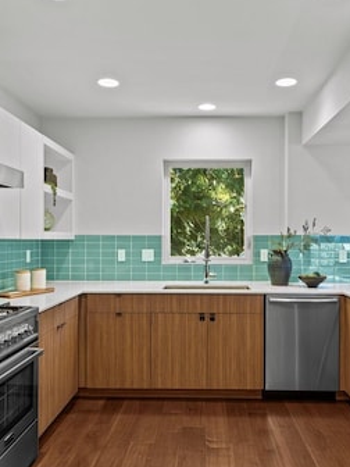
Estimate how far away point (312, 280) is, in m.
4.113
